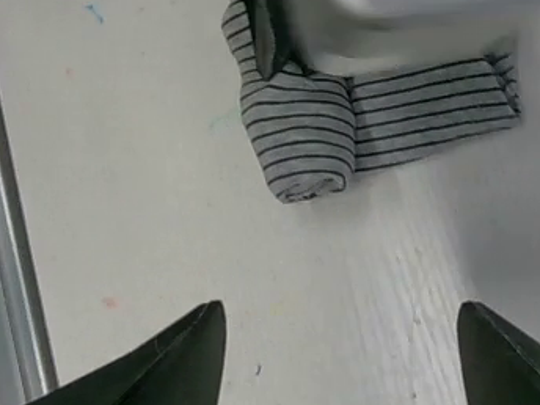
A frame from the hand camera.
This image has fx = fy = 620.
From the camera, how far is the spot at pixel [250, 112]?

About 27.0 centimeters.

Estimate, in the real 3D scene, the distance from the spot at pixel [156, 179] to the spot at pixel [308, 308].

My estimate is 10.4 centimeters.

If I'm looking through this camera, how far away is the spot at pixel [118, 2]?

About 33.9 centimeters.

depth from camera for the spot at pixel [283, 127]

It's roughly 26.2 centimeters from the lens.

